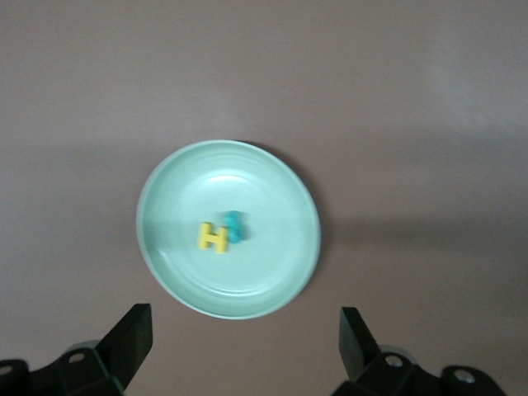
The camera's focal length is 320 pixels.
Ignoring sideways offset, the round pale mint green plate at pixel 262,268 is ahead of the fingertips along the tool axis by 196 millimetres.
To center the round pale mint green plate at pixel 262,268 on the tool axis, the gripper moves 6 millimetres to the right and 31 millimetres down.
